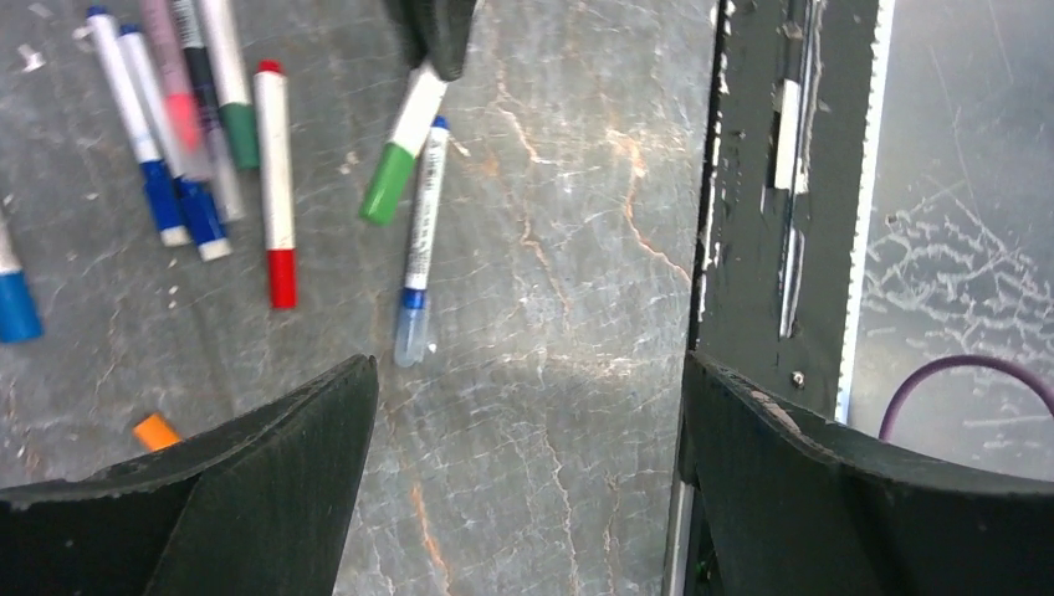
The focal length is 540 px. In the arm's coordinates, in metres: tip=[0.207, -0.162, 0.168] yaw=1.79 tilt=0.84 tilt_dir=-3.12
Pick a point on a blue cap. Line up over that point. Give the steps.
Blue cap: at (20, 322)
Going straight down, the gripper lands at: (468, 313)
Gap right in the image ~ -0.205 m
Gap up in the image ~ 0.003 m
Image right, in the arm's axes = (cos(yaw), sin(yaw)) = (cos(1.79), sin(1.79)) = (-0.217, 0.976)
Image up, in the arm's axes = (-sin(yaw), cos(yaw)) = (-0.976, -0.217)
Move = gap right * image right + gap up * image up = -0.205 * (-0.217, 0.976) + 0.003 * (-0.976, -0.217) = (0.042, -0.201) m
Target = tip + move = (0.207, -0.162) + (0.042, -0.201) = (0.249, -0.363) m
Length of the move = sqrt(0.042**2 + (-0.201)**2) = 0.205 m
Already lined up (within 0.02 m)? 0.205 >= 0.02, so no
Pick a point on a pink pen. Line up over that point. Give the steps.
Pink pen: at (159, 24)
Going straight down, the gripper lands at: (468, 313)
Gap right in the image ~ -0.144 m
Gap up in the image ~ 0.141 m
Image right, in the arm's axes = (cos(yaw), sin(yaw)) = (cos(1.79), sin(1.79)) = (-0.217, 0.976)
Image up, in the arm's axes = (-sin(yaw), cos(yaw)) = (-0.976, -0.217)
Move = gap right * image right + gap up * image up = -0.144 * (-0.217, 0.976) + 0.141 * (-0.976, -0.217) = (-0.106, -0.171) m
Target = tip + move = (0.207, -0.162) + (-0.106, -0.171) = (0.101, -0.333) m
Length of the move = sqrt((-0.106)**2 + (-0.171)**2) = 0.201 m
Already lined up (within 0.02 m)? 0.201 >= 0.02, so no
